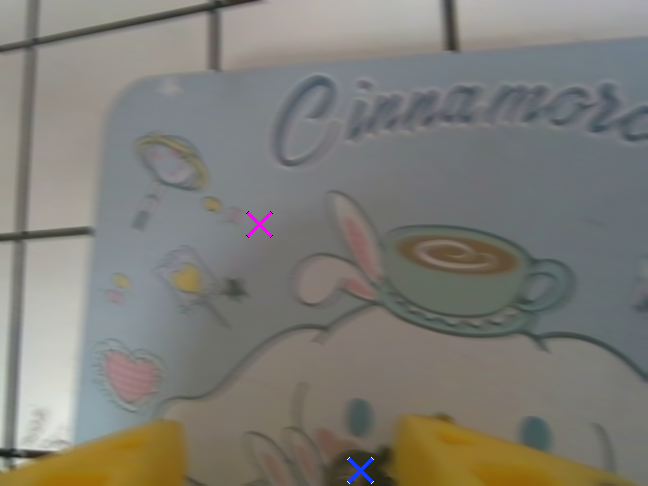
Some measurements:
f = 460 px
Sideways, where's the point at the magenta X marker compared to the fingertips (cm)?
Left: 0.7 cm.
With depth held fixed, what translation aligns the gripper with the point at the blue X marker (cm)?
Right: 1.5 cm, then down: 0.8 cm.
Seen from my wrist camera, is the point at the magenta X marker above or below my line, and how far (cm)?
Up: 3.5 cm.
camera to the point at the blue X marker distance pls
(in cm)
9.7 cm.
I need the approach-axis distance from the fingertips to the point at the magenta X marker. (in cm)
3.4 cm.
